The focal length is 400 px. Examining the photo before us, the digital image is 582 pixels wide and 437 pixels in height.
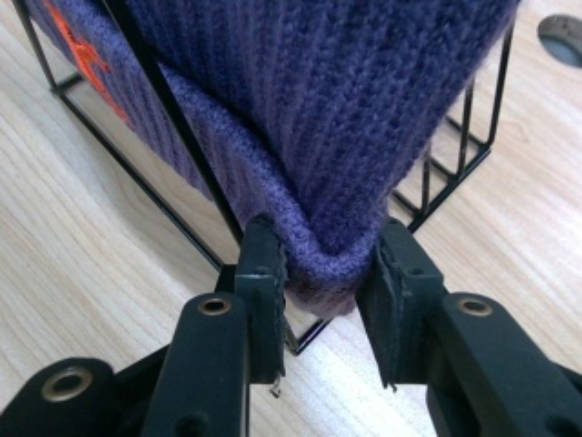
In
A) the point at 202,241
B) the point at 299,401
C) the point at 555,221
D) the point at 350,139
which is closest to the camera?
the point at 350,139

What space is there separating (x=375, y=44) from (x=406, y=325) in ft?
0.16

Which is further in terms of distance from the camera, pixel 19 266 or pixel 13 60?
pixel 13 60

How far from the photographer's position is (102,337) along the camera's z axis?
0.17 meters

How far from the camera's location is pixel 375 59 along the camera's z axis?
0.203 ft

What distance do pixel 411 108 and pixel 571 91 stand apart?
25.6 centimetres

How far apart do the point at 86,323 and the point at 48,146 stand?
96 mm

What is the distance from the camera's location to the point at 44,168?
0.654 ft

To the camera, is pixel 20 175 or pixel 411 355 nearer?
pixel 411 355

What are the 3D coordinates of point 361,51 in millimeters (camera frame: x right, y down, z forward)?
(11, -26, 62)

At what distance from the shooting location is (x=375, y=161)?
2.52 inches

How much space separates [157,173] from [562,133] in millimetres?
239

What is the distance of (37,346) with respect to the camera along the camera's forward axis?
0.553 feet

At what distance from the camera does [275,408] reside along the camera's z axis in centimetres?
16.8

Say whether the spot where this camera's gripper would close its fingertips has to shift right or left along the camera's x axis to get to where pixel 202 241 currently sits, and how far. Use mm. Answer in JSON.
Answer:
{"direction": "left", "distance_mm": 51}

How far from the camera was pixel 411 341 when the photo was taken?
72mm

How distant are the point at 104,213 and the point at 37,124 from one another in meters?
0.07

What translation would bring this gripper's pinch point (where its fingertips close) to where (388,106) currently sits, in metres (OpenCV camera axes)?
(0.008, -0.025, -0.046)

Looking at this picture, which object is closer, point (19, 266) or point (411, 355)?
point (411, 355)

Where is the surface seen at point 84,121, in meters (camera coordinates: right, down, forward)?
(-0.110, -0.052, 0.210)

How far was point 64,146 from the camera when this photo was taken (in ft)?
0.67

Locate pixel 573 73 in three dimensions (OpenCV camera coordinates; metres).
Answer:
(0.187, -0.096, 0.261)

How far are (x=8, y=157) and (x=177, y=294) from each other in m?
0.12

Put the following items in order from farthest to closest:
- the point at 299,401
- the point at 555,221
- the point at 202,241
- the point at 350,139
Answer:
the point at 555,221
the point at 202,241
the point at 299,401
the point at 350,139

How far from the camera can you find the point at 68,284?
0.18 m

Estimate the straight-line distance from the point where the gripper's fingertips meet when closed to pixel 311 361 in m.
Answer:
0.09

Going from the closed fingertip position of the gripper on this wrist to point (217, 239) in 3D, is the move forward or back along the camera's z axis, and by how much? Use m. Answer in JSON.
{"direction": "forward", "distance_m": 0.081}
